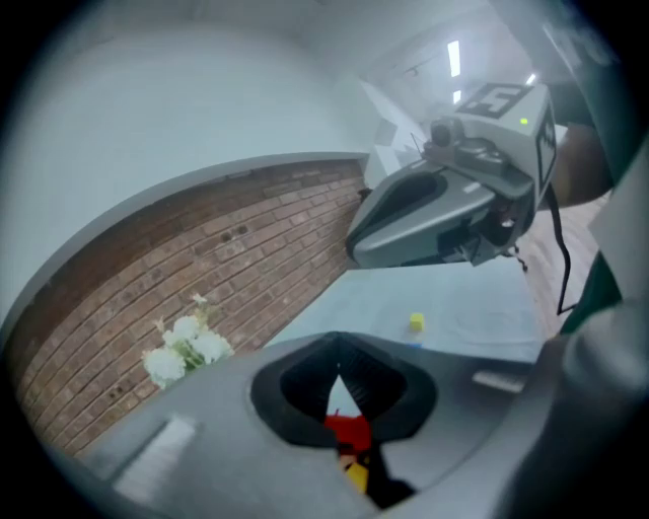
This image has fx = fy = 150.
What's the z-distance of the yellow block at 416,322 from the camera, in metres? 0.34 metres.
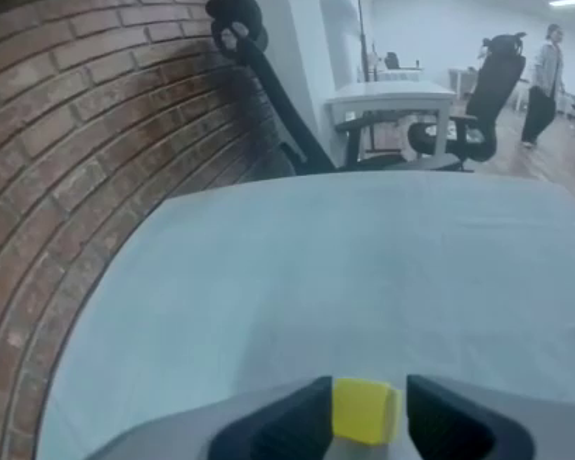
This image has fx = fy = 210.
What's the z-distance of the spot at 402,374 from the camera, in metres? 0.10 metres.
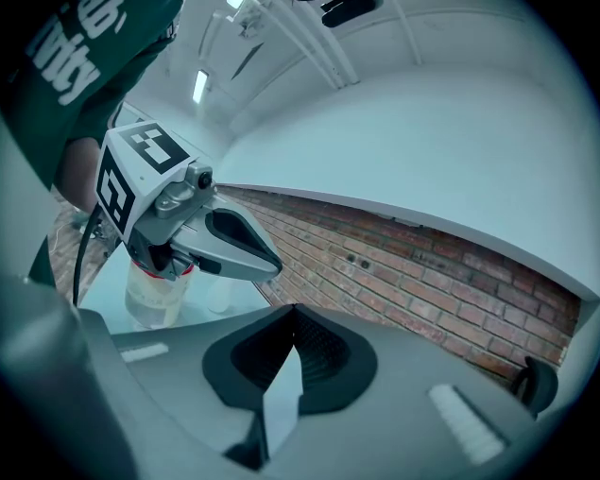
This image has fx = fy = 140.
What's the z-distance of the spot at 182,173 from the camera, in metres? 0.10 metres.
